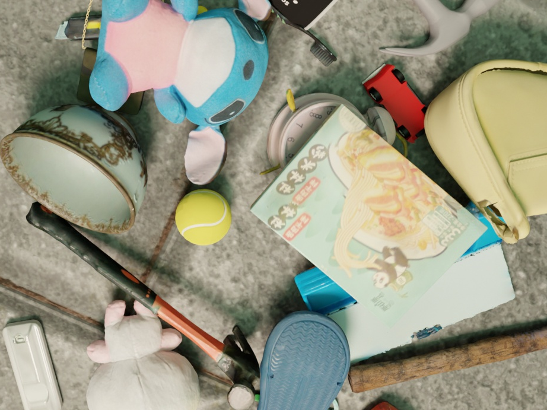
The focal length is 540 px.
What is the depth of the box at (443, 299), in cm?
66.0
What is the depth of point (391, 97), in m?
0.606
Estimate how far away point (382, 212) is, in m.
0.547
